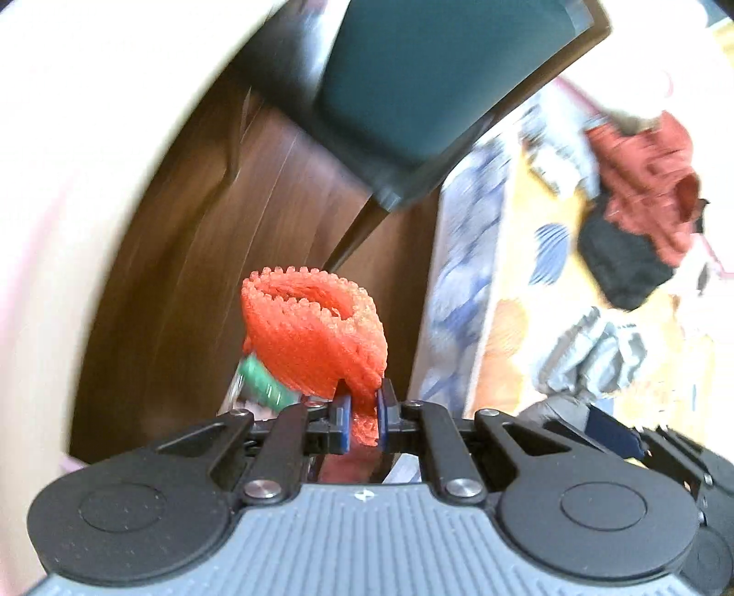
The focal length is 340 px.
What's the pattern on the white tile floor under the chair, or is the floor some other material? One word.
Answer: Wood
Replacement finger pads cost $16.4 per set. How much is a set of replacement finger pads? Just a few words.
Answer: $16.4 per set
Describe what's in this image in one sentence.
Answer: A black and grey gripper holds a bumpy mesh-like item above a floor, with a chair at the top and a bed or mat with clothes scattered on it to the right.
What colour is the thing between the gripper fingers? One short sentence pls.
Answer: It's a bright orange-red.
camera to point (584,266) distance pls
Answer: 23.0 inches
